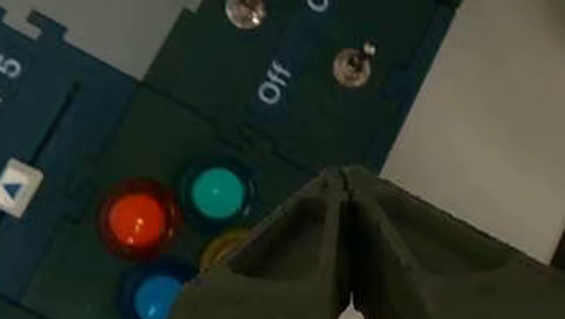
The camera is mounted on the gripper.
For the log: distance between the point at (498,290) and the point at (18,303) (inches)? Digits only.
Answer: 9.3
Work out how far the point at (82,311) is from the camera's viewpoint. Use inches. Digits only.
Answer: 11.2
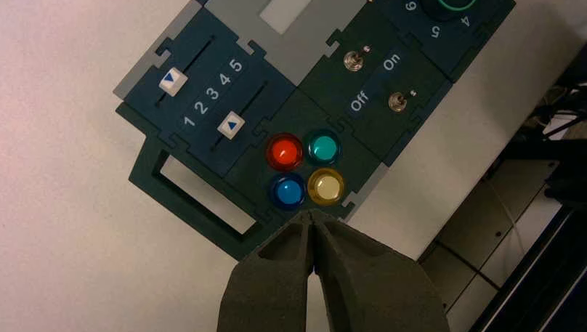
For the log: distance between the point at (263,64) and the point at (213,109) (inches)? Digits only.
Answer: 2.2
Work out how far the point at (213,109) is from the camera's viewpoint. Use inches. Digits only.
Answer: 10.1
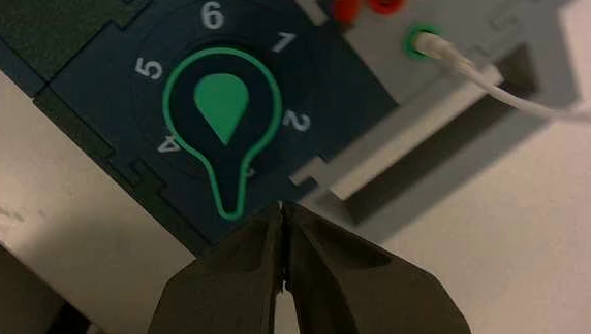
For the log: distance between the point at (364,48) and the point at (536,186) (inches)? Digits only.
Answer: 7.5
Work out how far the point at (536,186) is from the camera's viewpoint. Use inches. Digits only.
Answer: 11.7
